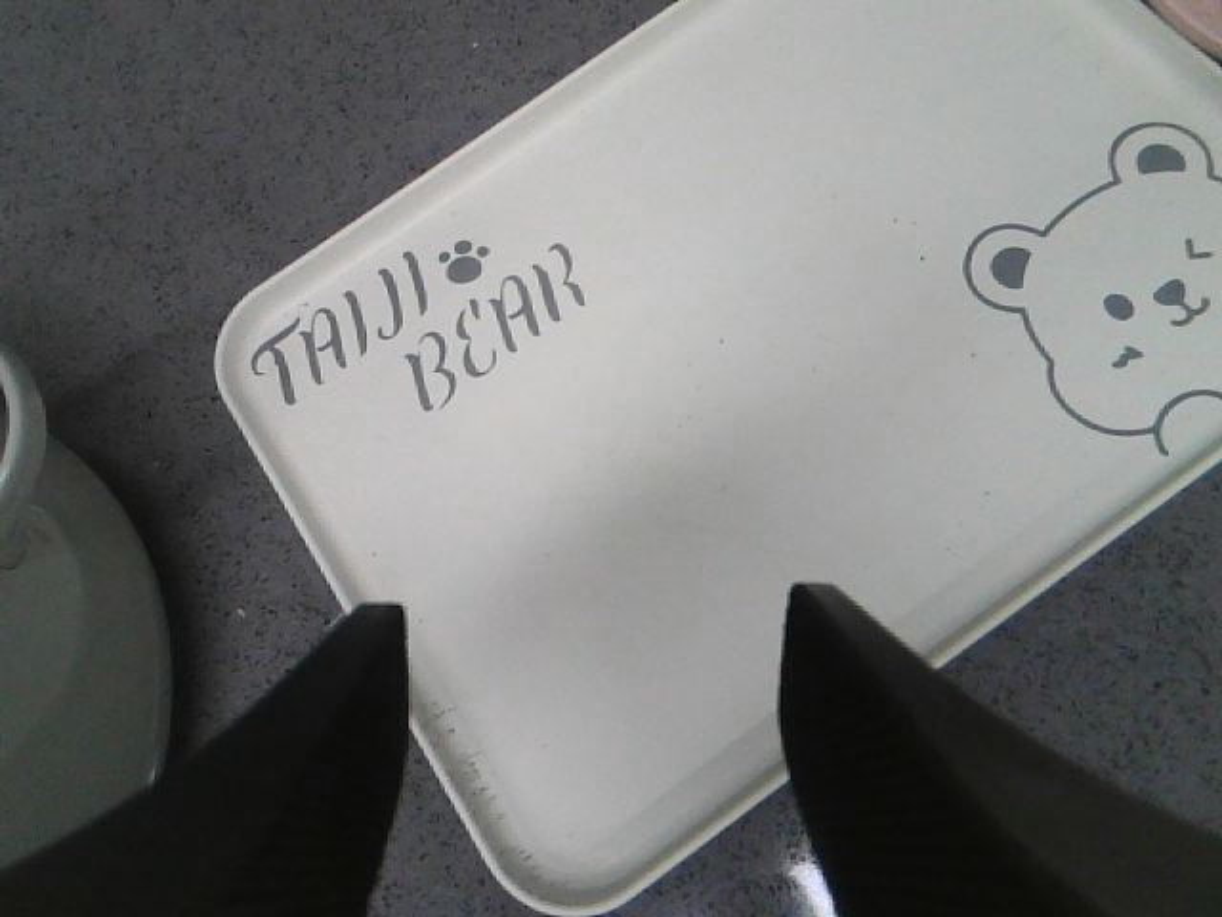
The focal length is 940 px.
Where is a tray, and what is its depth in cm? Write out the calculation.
Position in the image: (764, 384)
Edge pixels: (581, 67), (973, 643)
Size in pixels = √((973 − 581)² + (643 − 67)²) = 697 px
True size ≈ 27.0 cm
Distance from the camera = focal length × true size / size in pixels = 940 × 27.0 / 697 = 36.4 cm
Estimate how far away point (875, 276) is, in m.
0.36
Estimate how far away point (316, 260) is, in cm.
38.9
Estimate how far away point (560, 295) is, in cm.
37.5
